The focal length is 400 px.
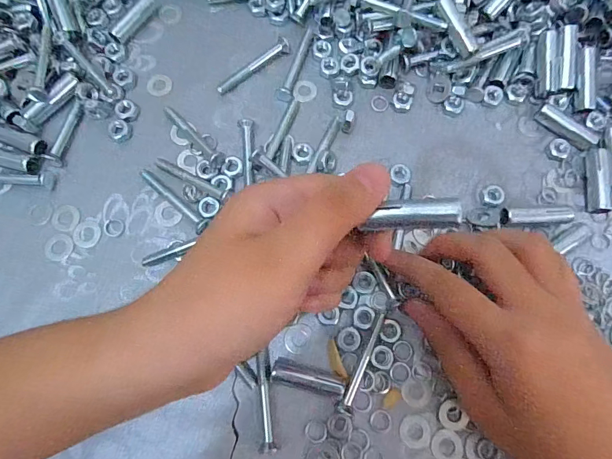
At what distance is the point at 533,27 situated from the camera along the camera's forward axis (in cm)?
26.1

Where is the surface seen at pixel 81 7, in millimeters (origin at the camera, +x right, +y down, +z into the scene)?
(-151, -150, 268)

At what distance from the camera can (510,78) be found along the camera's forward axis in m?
0.264

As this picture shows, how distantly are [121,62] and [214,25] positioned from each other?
0.069 m

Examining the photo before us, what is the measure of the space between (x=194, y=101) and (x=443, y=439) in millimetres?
249

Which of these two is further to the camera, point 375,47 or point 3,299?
point 375,47

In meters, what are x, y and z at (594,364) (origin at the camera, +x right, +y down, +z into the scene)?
(0.127, 0.059, 0.175)

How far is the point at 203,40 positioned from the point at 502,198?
8.85 inches

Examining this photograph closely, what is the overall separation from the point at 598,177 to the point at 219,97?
24.2 centimetres

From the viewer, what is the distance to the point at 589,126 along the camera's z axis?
10.14 inches

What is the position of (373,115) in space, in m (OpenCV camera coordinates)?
(0.045, -0.075, 0.262)

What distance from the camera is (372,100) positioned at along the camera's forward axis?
0.865 ft

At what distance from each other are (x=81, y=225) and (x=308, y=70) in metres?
0.174

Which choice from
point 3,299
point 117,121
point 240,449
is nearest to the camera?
point 240,449

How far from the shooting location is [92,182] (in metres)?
0.244

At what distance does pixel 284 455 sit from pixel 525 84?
269 millimetres

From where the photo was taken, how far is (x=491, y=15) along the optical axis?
26.4 centimetres

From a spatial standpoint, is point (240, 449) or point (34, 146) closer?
point (240, 449)

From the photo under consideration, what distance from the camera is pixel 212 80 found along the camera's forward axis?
0.269 metres

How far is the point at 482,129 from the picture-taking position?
0.260 m

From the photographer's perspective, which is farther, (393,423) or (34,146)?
(34,146)

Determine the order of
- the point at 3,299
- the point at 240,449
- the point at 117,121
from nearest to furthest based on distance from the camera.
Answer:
the point at 240,449
the point at 3,299
the point at 117,121

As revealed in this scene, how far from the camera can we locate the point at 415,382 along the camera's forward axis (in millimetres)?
218
